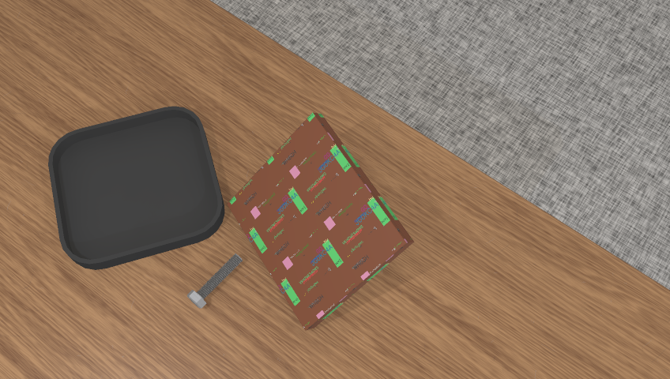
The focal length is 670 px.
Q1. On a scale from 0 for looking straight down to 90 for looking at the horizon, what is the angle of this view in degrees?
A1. ~24 deg

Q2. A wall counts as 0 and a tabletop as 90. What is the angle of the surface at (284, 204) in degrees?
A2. ~50 deg

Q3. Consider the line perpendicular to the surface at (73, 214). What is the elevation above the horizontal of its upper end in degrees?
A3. ~90 deg

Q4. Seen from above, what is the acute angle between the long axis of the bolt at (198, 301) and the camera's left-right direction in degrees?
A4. ~48 deg

